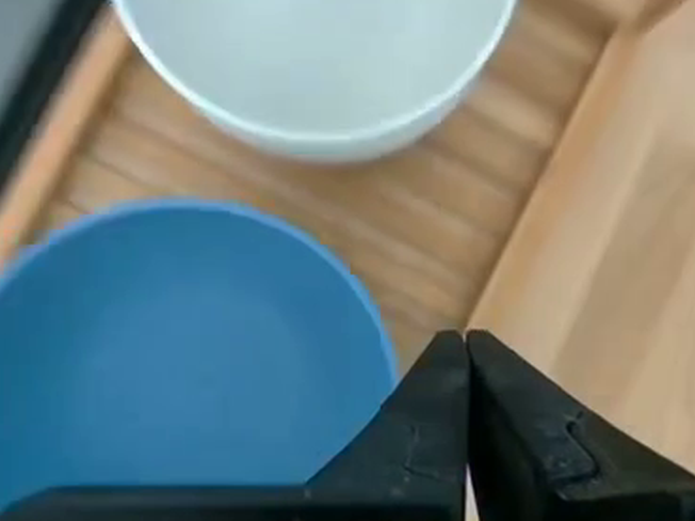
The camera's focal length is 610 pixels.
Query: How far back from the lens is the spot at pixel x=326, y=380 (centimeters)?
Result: Approximately 23.6 centimeters.
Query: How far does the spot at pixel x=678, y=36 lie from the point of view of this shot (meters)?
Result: The spot at pixel x=678, y=36 sits about 0.332 meters away.
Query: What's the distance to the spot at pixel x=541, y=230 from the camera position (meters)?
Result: 0.318 meters.
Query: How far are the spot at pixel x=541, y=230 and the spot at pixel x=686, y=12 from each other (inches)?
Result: Just about 6.3 inches.
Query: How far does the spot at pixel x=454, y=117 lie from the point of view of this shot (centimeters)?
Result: I'd estimate 32.8 centimeters.
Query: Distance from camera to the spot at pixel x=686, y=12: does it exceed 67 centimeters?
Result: No.
